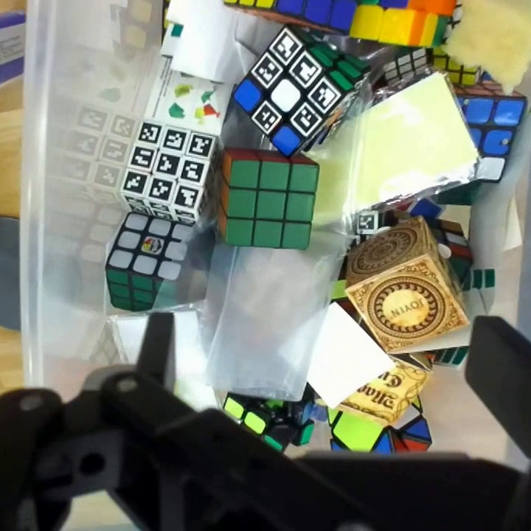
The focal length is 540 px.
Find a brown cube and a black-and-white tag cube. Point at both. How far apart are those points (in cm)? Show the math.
Brown cube: at (403, 288), depth ≈ 33.7 cm
Black-and-white tag cube: at (200, 141), depth ≈ 36.8 cm
Difference in the image plane ≈ 16.2 cm
Depth difference = 36.8 - 33.7 = 3.1 cm
Straight-line distance = √(difference in the image plane² + depth difference²) = √(16.2² + 3.1²) = 16.5 cm
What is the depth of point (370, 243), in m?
0.380
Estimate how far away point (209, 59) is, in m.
0.344
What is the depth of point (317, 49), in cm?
32.0
